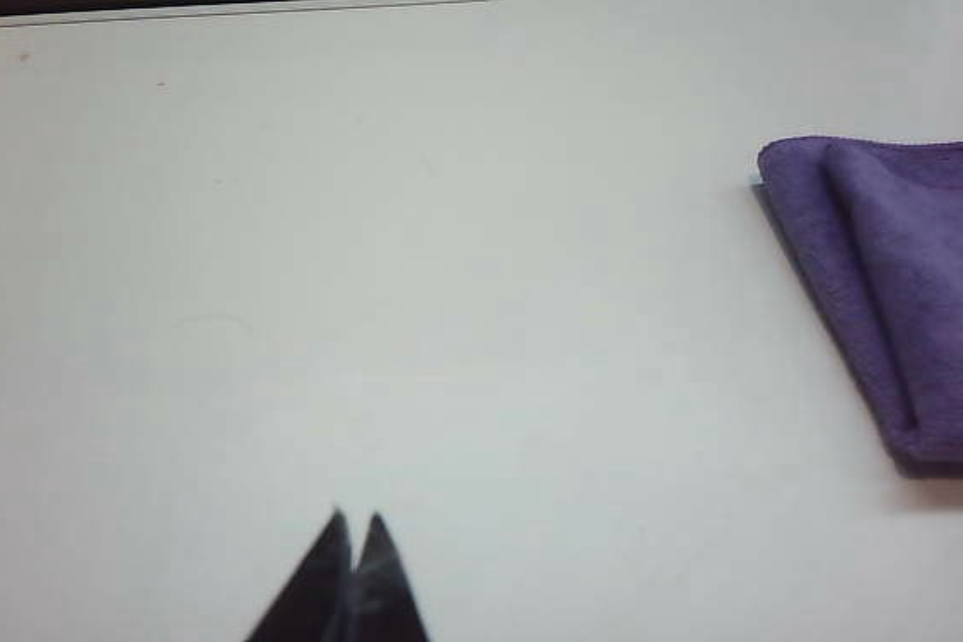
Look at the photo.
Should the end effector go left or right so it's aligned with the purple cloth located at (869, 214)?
right

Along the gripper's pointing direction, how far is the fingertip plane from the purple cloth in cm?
18.7

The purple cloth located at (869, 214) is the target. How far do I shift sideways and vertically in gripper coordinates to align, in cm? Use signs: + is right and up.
[16.6, -5.1]

